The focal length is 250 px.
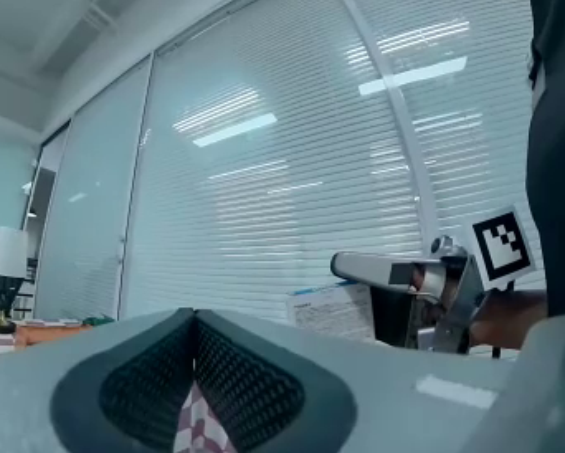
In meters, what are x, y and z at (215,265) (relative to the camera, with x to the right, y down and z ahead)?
(-0.219, 0.136, 0.831)

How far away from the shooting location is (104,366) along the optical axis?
58 millimetres

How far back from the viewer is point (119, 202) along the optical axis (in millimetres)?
1013

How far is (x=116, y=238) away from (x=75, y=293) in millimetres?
465

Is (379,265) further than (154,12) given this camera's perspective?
No

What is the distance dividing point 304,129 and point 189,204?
1.643 ft

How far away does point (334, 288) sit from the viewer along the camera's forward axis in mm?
245

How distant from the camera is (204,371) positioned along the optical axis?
0.094 meters

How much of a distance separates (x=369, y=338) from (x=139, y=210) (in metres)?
1.032

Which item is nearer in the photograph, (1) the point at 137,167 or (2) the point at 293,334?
(2) the point at 293,334

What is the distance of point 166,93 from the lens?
3.551 feet

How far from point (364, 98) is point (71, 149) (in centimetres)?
191.7

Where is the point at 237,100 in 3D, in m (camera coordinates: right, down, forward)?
(-0.158, -0.511, 0.928)

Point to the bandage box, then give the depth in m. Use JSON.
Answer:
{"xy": [331, 309], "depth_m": 0.241}

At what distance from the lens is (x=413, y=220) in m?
0.689

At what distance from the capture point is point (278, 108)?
86.7 centimetres

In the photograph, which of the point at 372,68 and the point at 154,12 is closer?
the point at 372,68

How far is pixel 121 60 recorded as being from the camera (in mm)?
1346
